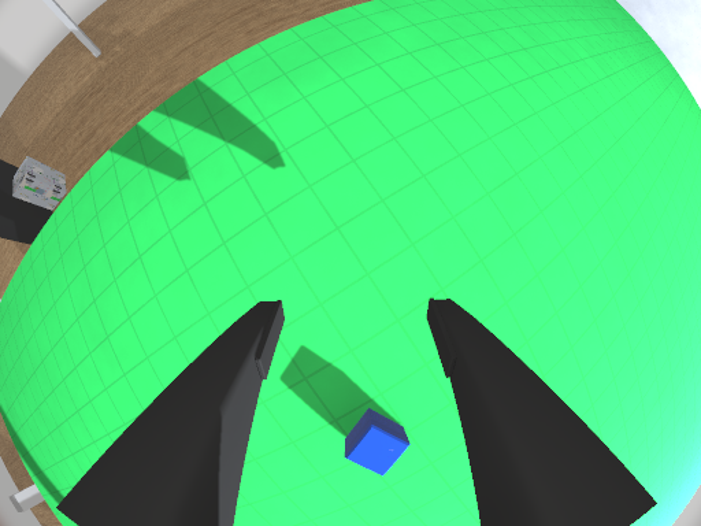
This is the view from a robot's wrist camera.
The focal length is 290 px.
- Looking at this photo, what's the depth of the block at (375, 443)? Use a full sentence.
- Relative to the camera, the block at (375, 443) sits at a depth of 0.145 m.
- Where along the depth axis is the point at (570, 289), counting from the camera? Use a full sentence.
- Seen from the camera, the point at (570, 289) lies at a depth of 0.184 m.
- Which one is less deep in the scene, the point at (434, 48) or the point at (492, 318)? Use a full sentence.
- Checking the point at (434, 48) against the point at (492, 318), the one with less depth is the point at (492, 318).
